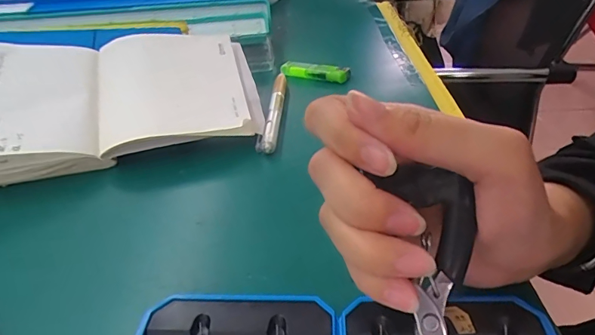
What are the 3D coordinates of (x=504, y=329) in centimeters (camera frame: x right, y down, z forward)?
(8.8, 6.9, 18.2)

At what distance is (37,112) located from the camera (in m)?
0.315

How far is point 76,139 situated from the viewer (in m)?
0.309

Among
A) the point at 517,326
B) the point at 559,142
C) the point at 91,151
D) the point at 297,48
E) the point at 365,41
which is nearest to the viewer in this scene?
the point at 517,326

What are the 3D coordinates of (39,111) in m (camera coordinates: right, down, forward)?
(-0.193, -0.042, 0.318)

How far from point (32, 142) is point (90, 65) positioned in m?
0.107

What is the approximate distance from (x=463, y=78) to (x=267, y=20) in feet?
1.258

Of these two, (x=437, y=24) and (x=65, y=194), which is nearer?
(x=65, y=194)

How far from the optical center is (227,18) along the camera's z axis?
0.523 metres

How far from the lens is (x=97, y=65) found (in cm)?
37.3

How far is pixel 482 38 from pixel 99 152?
941 mm

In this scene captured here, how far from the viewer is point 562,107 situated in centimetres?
204.7

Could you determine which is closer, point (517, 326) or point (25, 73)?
point (517, 326)

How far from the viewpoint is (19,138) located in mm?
295

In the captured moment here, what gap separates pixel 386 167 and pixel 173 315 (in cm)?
11.9

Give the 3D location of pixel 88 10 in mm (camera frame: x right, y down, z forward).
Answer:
(-272, -205, 553)

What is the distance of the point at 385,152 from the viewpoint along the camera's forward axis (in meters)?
0.152

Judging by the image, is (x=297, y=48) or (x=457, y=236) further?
(x=297, y=48)

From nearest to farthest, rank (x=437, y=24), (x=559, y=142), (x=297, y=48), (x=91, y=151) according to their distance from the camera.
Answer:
(x=91, y=151) < (x=297, y=48) < (x=437, y=24) < (x=559, y=142)

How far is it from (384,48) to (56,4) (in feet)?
2.105

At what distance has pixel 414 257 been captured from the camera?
0.153 metres

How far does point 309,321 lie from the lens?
19.1cm

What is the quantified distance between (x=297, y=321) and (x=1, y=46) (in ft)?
1.126
